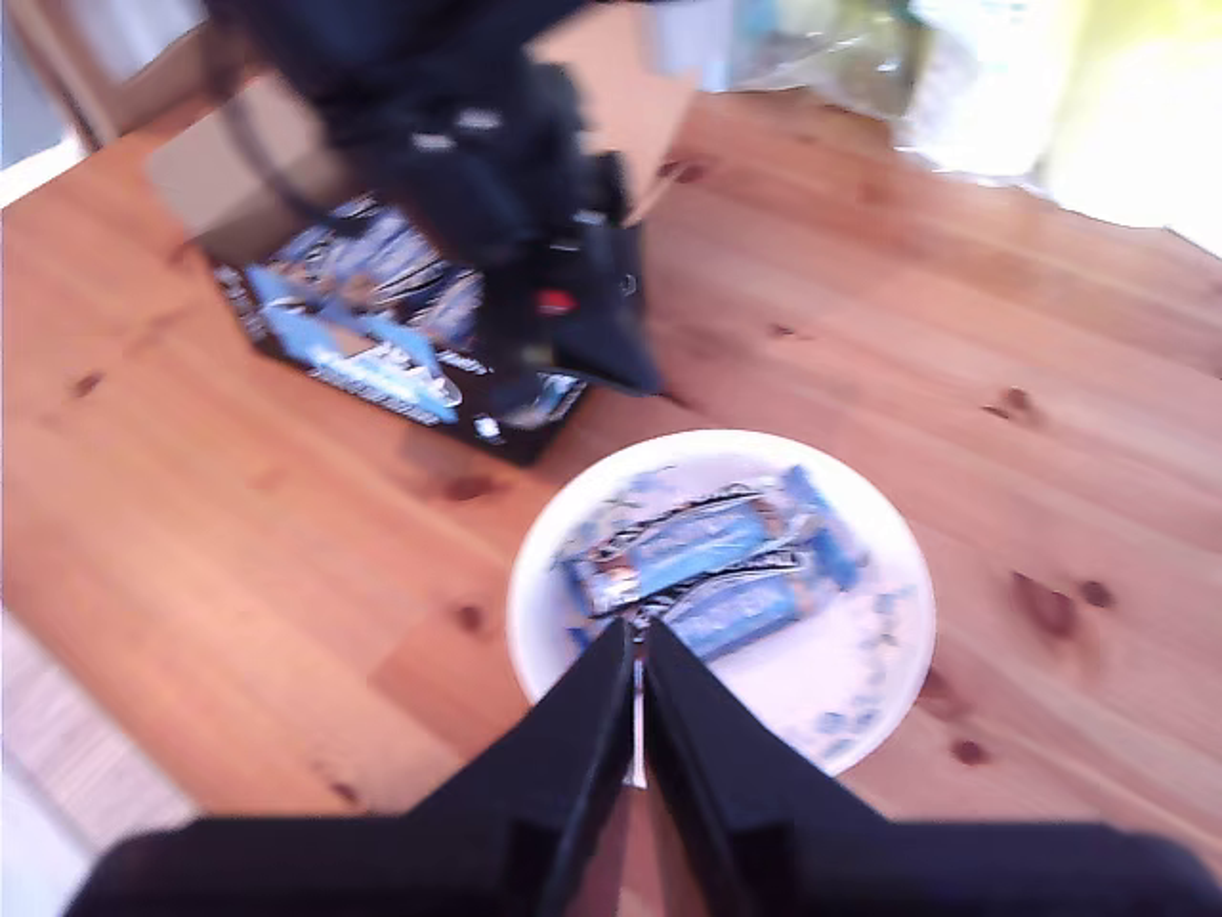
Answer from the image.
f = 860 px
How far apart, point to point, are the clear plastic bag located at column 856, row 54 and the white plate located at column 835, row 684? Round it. Roughly 0.49 m
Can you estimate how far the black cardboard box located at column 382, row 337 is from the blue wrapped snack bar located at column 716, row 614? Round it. Roughly 0.23 m
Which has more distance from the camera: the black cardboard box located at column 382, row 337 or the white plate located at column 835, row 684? The black cardboard box
